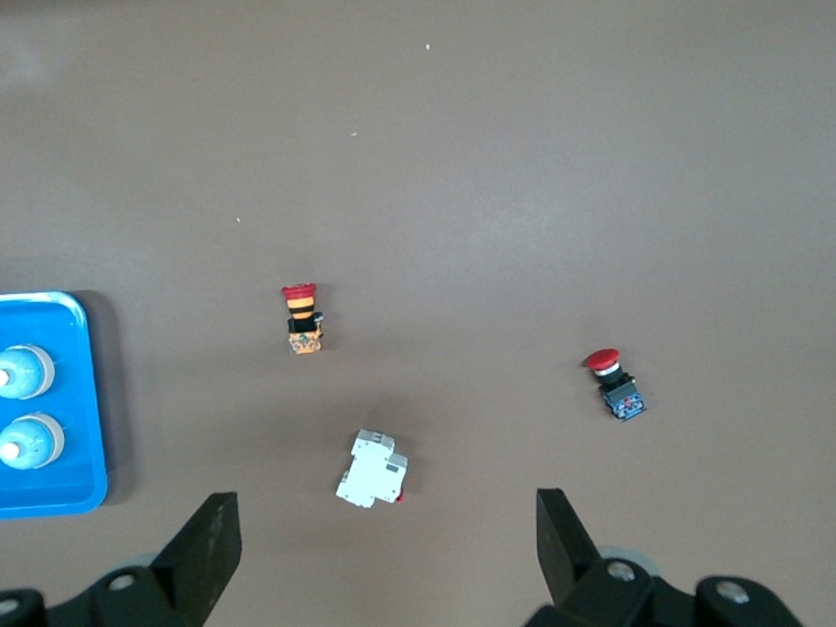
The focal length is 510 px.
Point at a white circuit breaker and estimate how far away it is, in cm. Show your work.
Position in the image: (375, 476)
Edge pixels: (363, 506), (389, 436)
Span in the image = √((389 − 363)² + (506 − 436)²) = 75 px
Physical span ≈ 8.4 cm
Depth = focal length × physical span / span in the image = 510 × 8.4 / 75 = 57.1 cm
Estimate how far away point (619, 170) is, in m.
0.58
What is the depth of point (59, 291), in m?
0.57
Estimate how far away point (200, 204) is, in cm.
58.8
